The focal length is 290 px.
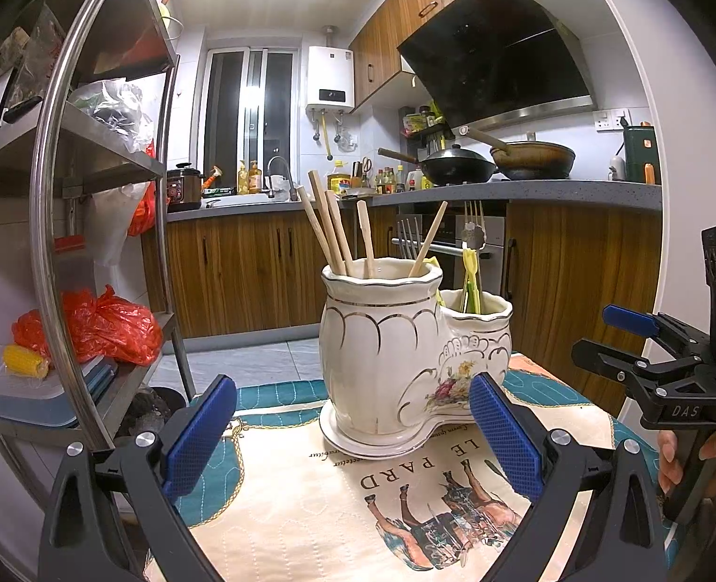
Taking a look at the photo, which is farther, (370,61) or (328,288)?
(370,61)

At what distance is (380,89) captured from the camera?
58.68 inches

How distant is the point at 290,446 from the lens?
22.3 centimetres

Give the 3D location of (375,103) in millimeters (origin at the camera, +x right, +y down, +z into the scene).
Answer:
(128, -1307, 1719)

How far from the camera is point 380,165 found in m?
1.880

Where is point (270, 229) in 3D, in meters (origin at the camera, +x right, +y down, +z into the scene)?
(-0.457, -0.325, 1.465)

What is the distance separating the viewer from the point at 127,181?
569mm

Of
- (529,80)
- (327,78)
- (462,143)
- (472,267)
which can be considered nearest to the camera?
(472,267)

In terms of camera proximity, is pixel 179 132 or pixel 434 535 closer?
pixel 434 535

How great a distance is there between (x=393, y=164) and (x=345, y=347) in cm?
192.7

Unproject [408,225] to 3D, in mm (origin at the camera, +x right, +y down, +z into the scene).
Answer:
(195, -253, 1100)

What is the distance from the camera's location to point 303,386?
0.301 meters

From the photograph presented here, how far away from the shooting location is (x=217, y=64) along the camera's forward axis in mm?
1602

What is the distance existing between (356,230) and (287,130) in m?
1.125

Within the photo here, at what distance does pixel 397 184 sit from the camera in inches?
71.34

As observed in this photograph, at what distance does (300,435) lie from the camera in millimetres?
237

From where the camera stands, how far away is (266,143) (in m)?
1.942

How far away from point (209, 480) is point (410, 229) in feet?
3.391

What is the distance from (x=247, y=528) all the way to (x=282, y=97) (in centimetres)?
250.2

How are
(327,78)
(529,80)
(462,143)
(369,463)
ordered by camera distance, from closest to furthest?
(369,463)
(529,80)
(462,143)
(327,78)

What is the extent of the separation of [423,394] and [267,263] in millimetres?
1426

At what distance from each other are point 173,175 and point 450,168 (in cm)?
142.8

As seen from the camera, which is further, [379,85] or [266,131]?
[266,131]
